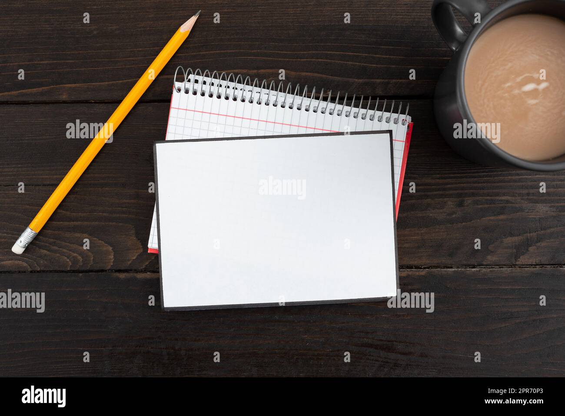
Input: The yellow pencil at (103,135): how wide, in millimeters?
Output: 7 mm
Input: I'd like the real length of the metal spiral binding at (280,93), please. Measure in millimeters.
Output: 148 mm
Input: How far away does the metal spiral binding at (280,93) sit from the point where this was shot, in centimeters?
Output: 32.8 cm
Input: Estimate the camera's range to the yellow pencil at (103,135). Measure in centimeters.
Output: 33.0 cm
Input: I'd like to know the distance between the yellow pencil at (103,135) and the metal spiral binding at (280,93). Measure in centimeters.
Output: 11.4 cm
